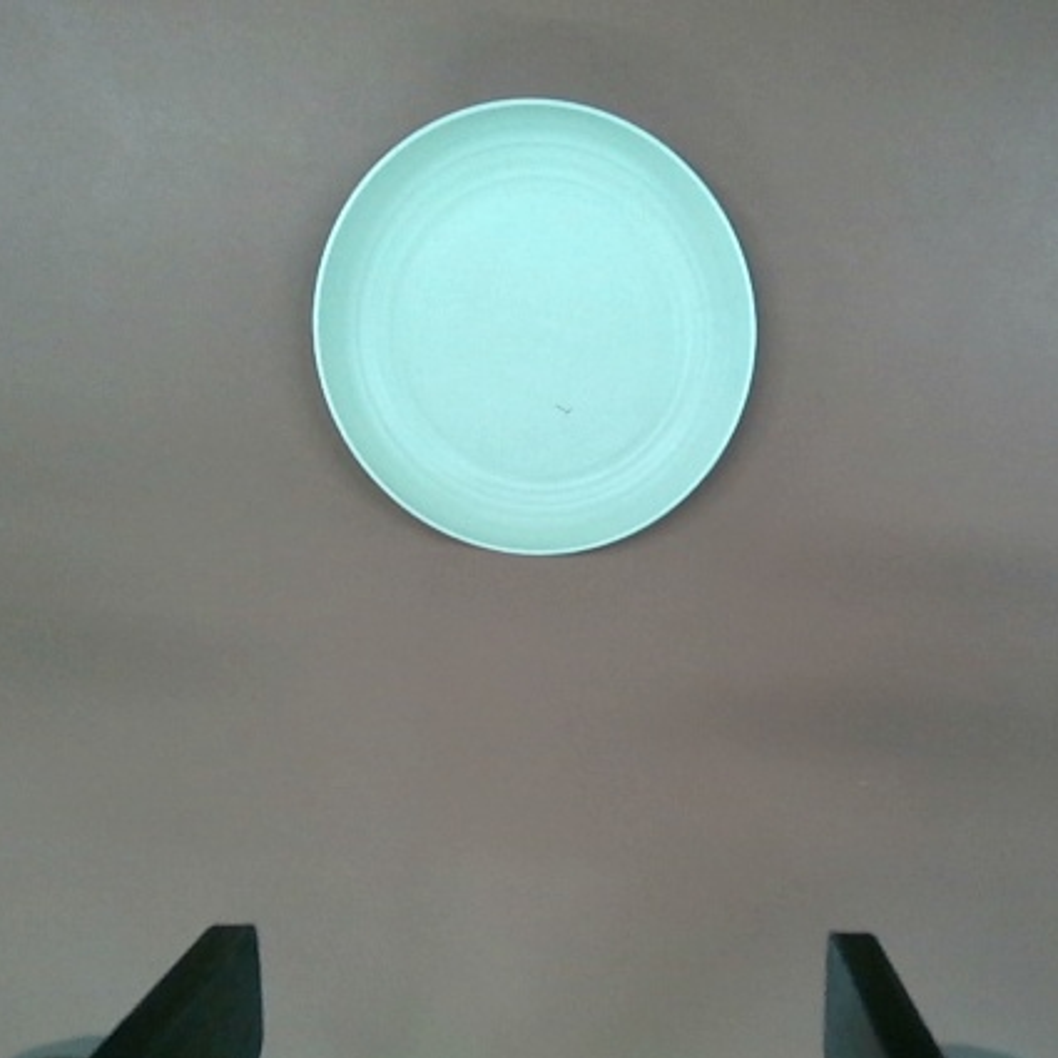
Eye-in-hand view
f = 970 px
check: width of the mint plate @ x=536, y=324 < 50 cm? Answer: Yep
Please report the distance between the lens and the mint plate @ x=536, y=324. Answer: 0.510 m
